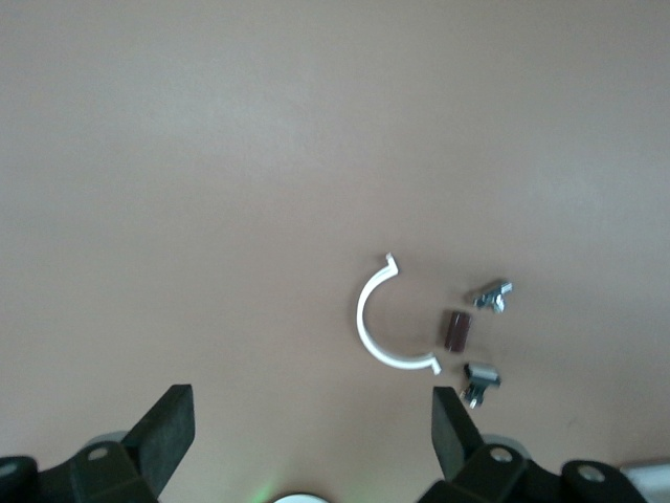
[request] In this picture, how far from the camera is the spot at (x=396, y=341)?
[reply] 64.6 cm
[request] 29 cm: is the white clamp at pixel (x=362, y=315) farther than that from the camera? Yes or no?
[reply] Yes
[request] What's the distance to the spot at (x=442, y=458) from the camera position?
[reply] 13.7 cm
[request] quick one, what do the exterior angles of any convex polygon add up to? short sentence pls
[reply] They always add up to 360 degrees, taking one at each vertex.
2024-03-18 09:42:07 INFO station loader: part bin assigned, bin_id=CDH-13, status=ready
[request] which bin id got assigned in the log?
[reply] bin CDH-13
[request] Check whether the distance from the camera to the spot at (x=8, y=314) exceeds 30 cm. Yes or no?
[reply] Yes
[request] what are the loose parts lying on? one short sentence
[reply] They're on a plain, smooth beige surface.
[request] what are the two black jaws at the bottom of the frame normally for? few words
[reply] gripping and holding objects
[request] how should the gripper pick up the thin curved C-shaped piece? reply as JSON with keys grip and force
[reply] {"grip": "pinch across the thin band near the middle of the curve", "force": "light, so it doesn't bend or snap"}
